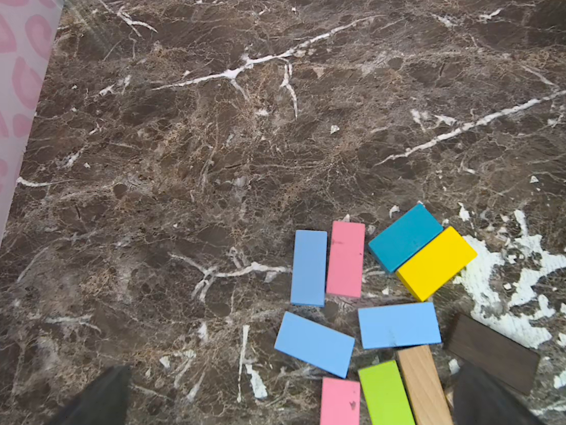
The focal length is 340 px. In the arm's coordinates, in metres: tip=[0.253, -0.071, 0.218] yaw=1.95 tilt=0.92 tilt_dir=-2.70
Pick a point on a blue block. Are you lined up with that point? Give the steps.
Blue block: pixel (307, 340)
Going straight down, the gripper lands at: (313, 371)
Offset right in the picture ≈ -0.004 m
Offset up in the picture ≈ 0.021 m
Picture right, in the arm's axes = (cos(yaw), sin(yaw)) = (cos(1.95), sin(1.95)) = (-0.370, 0.929)
Picture up, in the arm's axes = (-sin(yaw), cos(yaw)) = (-0.929, -0.370)
Move = offset right × picture right + offset up × picture up = -0.004 × (-0.370, 0.929) + 0.021 × (-0.929, -0.370) = (-0.018, -0.011) m
Goal = tip + move = (0.253, -0.071) + (-0.018, -0.011) = (0.235, -0.082) m
Distance to move = √((-0.018)² + (-0.011)²) = 0.021 m
Lined up (within 0.02 m)? 0.021 ≥ 0.02, so no
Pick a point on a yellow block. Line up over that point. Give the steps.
Yellow block: pixel (446, 255)
Going straight down, the gripper lands at: (313, 371)
Offset right in the picture ≈ 0.115 m
Offset up in the picture ≈ 0.080 m
Picture right, in the arm's axes = (cos(yaw), sin(yaw)) = (cos(1.95), sin(1.95)) = (-0.370, 0.929)
Picture up, in the arm's axes = (-sin(yaw), cos(yaw)) = (-0.929, -0.370)
Move = offset right × picture right + offset up × picture up = 0.115 × (-0.370, 0.929) + 0.080 × (-0.929, -0.370) = (-0.117, 0.077) m
Goal = tip + move = (0.253, -0.071) + (-0.117, 0.077) = (0.136, 0.006) m
Distance to move = √((-0.117)² + 0.077²) = 0.140 m
Lined up already (within 0.02 m)? 0.140 ≥ 0.02, so no
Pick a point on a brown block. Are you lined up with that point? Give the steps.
Brown block: pixel (484, 347)
Going straight down, the gripper lands at: (313, 371)
Offset right in the picture ≈ 0.130 m
Offset up in the picture ≈ 0.015 m
Picture right, in the arm's axes = (cos(yaw), sin(yaw)) = (cos(1.95), sin(1.95)) = (-0.370, 0.929)
Picture up, in the arm's axes = (-sin(yaw), cos(yaw)) = (-0.929, -0.370)
Move = offset right × picture right + offset up × picture up = 0.130 × (-0.370, 0.929) + 0.015 × (-0.929, -0.370) = (-0.062, 0.115) m
Goal = tip + move = (0.253, -0.071) + (-0.062, 0.115) = (0.191, 0.044) m
Distance to move = √((-0.062)² + 0.115²) = 0.131 m
Lined up (within 0.02 m)? 0.131 ≥ 0.02, so no
